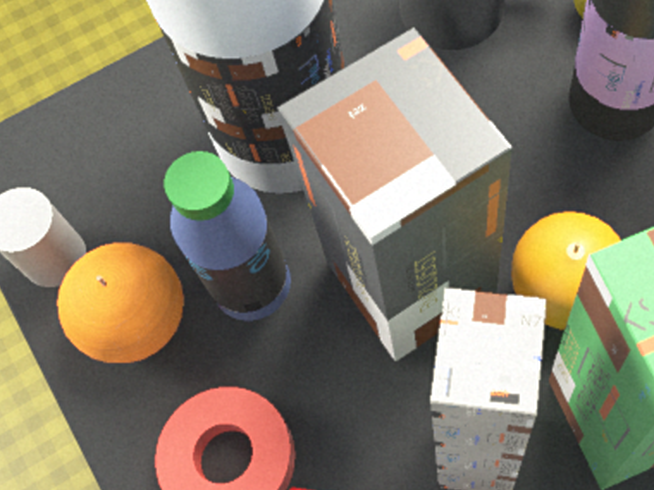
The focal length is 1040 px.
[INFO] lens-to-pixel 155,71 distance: 0.687 m
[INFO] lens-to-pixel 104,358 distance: 0.581 m
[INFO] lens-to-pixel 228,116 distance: 0.560 m
